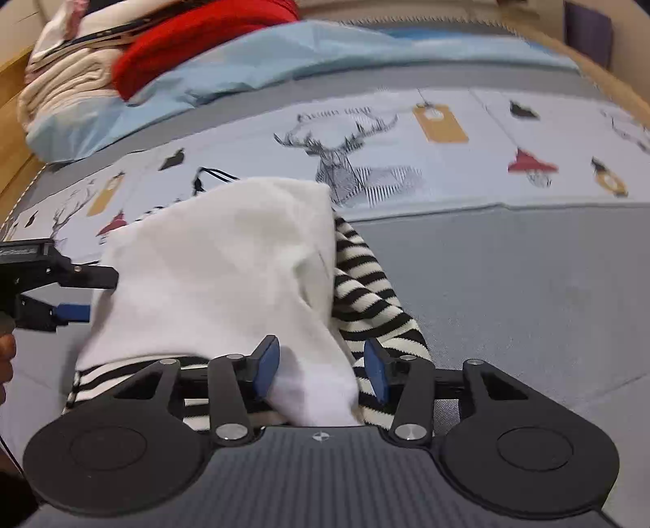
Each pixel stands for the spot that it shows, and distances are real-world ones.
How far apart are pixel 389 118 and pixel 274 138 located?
17.9 centimetres

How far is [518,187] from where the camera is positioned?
0.282 metres

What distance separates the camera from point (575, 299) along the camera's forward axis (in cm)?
19.8

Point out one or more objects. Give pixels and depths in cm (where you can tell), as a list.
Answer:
- red blanket [195,36]: 56.4 cm
- folded garment [228,276]
- sketched deer [345,159]: 36.7 cm
- light-blue sheet [252,65]: 59.9 cm
- grey bedspread [528,293]: 21.5 cm

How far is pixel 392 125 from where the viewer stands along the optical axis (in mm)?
393

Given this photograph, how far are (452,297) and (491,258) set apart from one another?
0.186 feet

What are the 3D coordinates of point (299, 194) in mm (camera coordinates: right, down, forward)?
(-14, -46, 173)

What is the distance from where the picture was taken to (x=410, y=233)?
27.6 cm

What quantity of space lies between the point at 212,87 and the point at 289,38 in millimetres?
223

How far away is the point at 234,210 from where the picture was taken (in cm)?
17.4

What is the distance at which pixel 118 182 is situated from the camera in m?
0.510

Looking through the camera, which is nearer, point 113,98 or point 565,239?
point 565,239

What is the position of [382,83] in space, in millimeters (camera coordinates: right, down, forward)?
(113, -364, 493)

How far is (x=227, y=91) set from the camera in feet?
2.041

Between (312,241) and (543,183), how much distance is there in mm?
304

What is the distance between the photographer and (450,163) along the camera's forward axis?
32.4 centimetres

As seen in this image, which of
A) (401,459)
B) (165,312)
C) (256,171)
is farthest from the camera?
(256,171)

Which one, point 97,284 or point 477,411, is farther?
point 97,284
